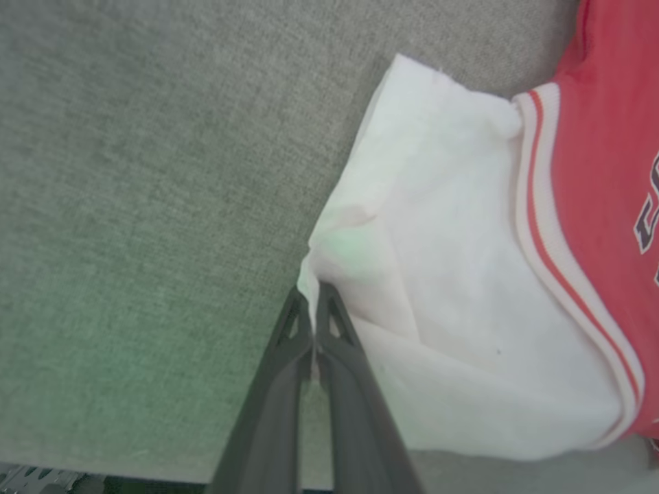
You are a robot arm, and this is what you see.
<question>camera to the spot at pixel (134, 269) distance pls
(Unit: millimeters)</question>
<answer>86</answer>
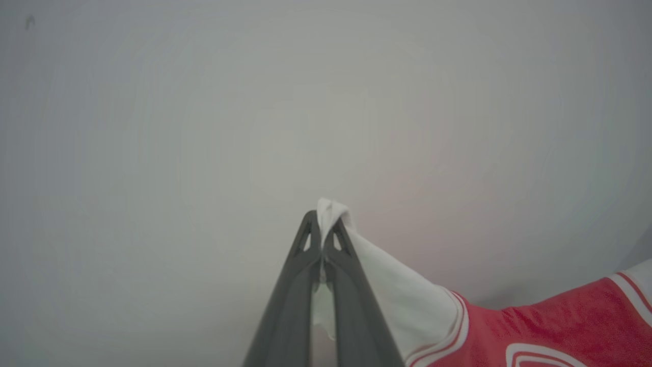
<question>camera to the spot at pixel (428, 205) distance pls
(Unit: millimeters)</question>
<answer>336</answer>
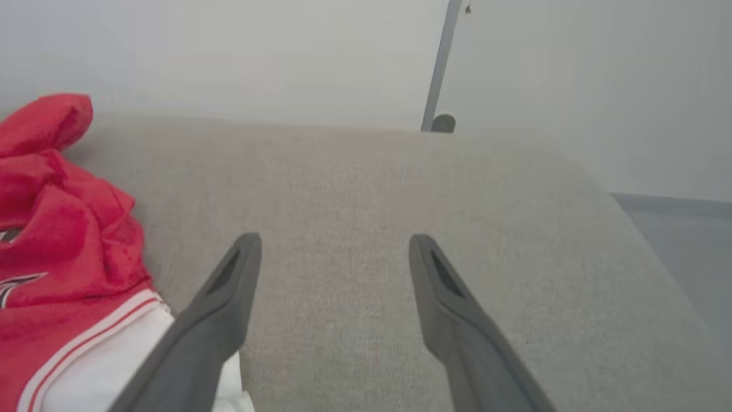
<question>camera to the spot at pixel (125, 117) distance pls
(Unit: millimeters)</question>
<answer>414</answer>
